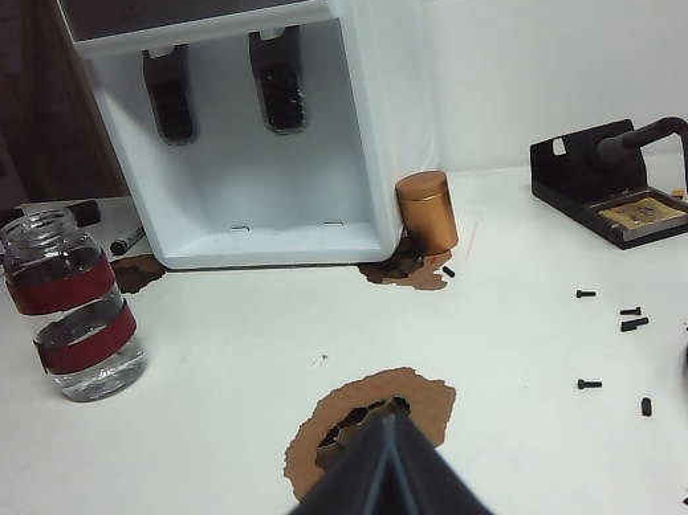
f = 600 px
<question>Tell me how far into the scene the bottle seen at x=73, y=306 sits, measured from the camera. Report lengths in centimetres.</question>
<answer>41.3 centimetres</answer>
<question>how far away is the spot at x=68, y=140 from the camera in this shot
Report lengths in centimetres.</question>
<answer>218.8 centimetres</answer>
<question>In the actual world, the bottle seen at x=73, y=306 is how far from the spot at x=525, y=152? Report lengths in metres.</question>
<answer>0.529 metres</answer>
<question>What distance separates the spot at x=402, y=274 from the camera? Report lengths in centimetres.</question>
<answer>53.0 centimetres</answer>
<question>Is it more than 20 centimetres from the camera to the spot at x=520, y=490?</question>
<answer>yes</answer>
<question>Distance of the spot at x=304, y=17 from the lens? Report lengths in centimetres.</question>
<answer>45.3 centimetres</answer>
